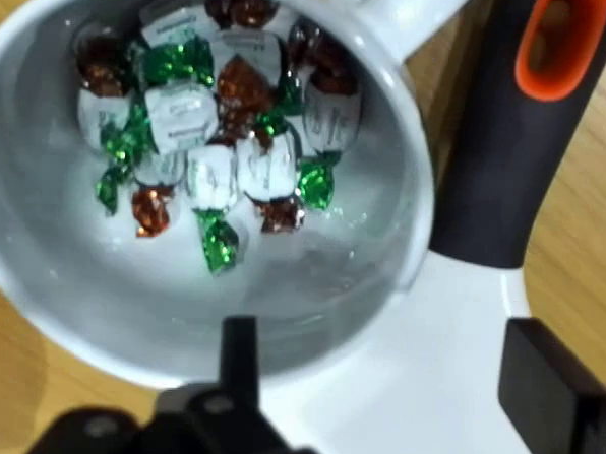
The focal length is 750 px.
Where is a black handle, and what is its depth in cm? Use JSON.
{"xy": [517, 135], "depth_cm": 22.4}
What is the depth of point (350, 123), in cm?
22.7
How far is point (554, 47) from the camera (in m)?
0.22
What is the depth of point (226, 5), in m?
0.21
